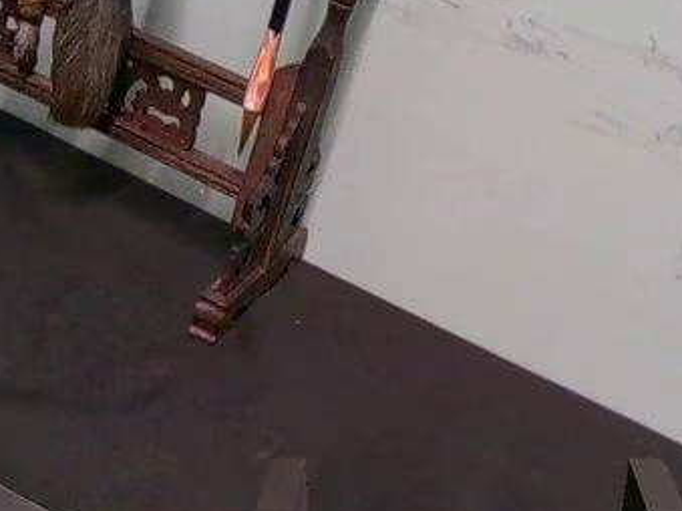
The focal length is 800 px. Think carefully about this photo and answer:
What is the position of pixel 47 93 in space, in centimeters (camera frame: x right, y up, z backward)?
(-14.5, 8.1, -41.0)

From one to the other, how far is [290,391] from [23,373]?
10.8cm

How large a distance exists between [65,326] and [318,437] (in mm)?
119

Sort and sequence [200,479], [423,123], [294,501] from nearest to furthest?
[294,501]
[200,479]
[423,123]

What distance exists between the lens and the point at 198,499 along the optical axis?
0.971 feet

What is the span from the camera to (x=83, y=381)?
0.331m

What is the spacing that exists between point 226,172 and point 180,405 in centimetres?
11.7

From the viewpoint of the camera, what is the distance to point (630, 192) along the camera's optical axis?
0.371 m

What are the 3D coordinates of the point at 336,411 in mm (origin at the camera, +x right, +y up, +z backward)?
(-1, -69, -356)

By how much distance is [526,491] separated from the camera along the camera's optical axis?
345 mm

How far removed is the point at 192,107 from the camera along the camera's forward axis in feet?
1.270

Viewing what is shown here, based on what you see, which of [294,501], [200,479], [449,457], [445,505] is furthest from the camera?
[449,457]

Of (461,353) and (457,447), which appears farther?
(461,353)

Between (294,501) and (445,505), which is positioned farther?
(445,505)

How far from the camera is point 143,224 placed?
0.442 m

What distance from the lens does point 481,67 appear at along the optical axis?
0.379 metres

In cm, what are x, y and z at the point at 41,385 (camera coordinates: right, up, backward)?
(-11.5, -5.0, -32.3)

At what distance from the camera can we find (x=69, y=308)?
0.366m

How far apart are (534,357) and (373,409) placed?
109 mm

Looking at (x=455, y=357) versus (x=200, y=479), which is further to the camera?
(x=455, y=357)

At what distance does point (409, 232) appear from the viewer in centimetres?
42.7

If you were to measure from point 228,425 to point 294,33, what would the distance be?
0.203 m

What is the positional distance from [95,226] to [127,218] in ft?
0.065
